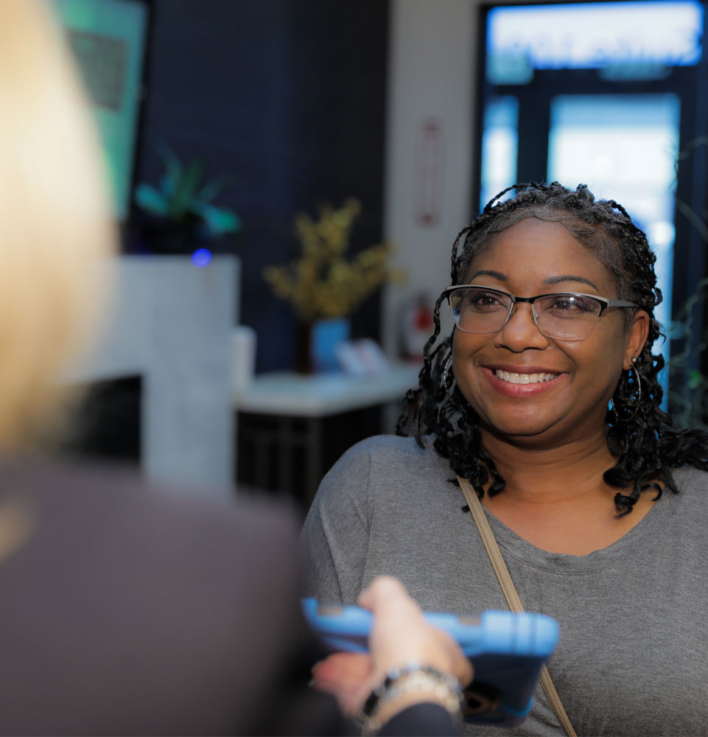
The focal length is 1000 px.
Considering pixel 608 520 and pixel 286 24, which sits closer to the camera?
pixel 608 520

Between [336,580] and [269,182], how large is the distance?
12.0 ft

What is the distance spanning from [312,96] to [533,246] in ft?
13.4

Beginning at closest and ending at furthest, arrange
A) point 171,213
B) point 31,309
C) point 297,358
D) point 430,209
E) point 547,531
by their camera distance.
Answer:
point 31,309 < point 547,531 < point 171,213 < point 297,358 < point 430,209

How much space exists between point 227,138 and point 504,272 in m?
3.24

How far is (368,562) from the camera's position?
1469 mm

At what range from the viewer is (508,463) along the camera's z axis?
157 centimetres

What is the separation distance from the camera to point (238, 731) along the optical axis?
21.3 inches

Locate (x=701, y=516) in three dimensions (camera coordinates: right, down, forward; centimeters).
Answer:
(51, 22, 148)

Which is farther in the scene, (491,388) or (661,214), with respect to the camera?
(661,214)

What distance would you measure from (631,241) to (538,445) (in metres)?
0.35

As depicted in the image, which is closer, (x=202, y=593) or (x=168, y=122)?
(x=202, y=593)

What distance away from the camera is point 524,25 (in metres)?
5.86

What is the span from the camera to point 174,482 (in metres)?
0.56

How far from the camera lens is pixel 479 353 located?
1.54 m

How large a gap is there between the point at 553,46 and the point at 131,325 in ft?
11.3

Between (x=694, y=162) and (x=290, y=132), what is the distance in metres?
2.30

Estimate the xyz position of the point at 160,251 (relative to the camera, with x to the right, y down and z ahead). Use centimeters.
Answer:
(-72, -43, 371)

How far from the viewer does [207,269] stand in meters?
3.95

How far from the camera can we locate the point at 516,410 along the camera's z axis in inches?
59.0

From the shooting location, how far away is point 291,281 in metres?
5.12

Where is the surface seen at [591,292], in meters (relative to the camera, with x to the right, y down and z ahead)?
(0.35, -0.11, 1.49)

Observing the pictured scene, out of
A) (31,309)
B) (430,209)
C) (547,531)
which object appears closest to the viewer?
(31,309)
